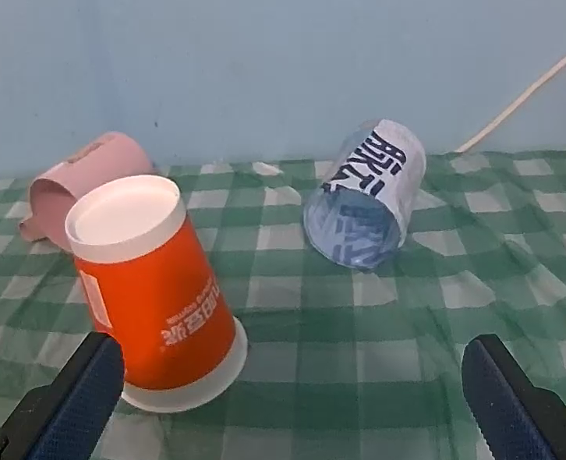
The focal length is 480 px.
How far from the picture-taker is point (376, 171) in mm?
308

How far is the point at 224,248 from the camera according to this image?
1.204ft

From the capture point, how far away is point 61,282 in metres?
0.35

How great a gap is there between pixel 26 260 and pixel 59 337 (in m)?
0.11

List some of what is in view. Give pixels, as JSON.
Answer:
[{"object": "clear blue cup", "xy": [366, 194]}]

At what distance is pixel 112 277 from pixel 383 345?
0.16 m

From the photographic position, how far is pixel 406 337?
276mm

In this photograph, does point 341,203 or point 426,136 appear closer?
point 341,203

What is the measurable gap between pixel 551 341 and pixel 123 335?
9.42 inches

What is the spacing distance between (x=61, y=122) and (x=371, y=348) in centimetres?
40.1

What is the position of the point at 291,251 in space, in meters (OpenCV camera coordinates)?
(0.006, 0.016, 0.356)

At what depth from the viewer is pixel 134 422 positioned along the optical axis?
9.69 inches

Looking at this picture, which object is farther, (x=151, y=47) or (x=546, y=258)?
(x=151, y=47)

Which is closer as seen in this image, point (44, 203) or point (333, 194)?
point (333, 194)

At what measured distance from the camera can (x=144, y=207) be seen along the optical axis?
22.3cm

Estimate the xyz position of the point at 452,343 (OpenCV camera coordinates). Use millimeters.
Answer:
(99, 67, 266)

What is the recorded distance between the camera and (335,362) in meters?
0.27

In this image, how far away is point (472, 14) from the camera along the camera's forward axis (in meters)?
0.37
